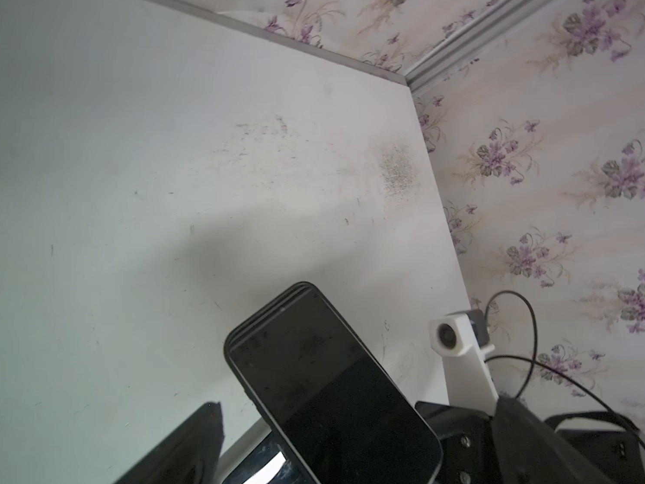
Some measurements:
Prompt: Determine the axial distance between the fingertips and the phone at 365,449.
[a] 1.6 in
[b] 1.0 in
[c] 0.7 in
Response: a

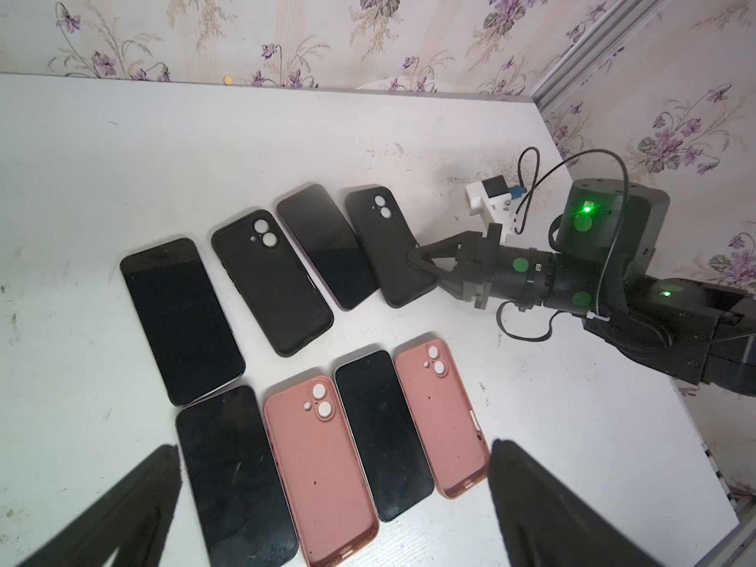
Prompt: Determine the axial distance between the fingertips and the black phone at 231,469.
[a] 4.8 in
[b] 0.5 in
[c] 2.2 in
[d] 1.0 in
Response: a

